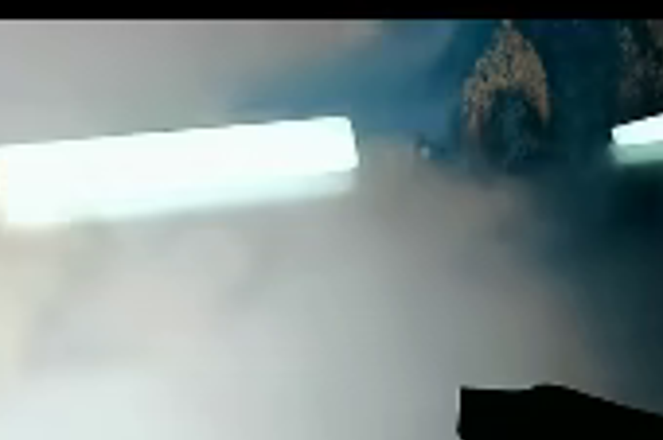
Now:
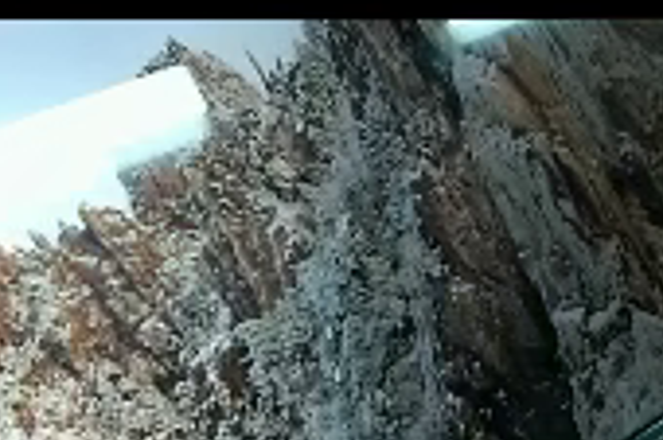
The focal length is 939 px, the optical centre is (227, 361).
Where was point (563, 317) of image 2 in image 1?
out of view
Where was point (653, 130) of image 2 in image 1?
out of view
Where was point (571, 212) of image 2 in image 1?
out of view
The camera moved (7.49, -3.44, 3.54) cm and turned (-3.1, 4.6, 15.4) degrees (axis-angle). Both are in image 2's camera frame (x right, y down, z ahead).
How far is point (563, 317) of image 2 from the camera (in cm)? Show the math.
Same point in image 1: out of view, so can't triangulate
Depth ≈ 68.7 cm
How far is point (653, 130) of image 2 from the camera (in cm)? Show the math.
Same point in image 1: out of view, so can't triangulate
Depth ≈ 75.1 cm
